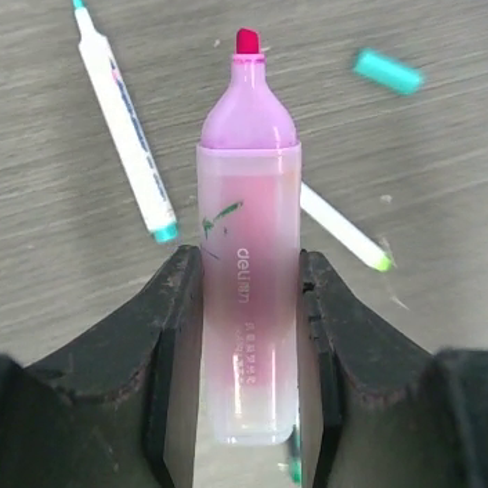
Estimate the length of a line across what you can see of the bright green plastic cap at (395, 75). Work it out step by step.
Real span ~ 3.2 cm
Edge pixels: (357, 57), (419, 87)
Apparent span = sqrt((419 - 357)**2 + (87 - 57)**2) = 69 px
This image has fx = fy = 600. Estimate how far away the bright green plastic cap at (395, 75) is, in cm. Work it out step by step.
Distance = focal length * real span / apparent span = 600 * 3.2 / 69 = 27.8 cm
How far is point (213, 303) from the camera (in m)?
0.14
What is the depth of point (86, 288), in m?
0.27
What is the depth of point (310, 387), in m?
0.10
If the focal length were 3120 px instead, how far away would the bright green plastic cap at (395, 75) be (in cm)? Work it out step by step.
Distance = focal length * real span / apparent span = 3120 * 3.2 / 69 = 144.7 cm
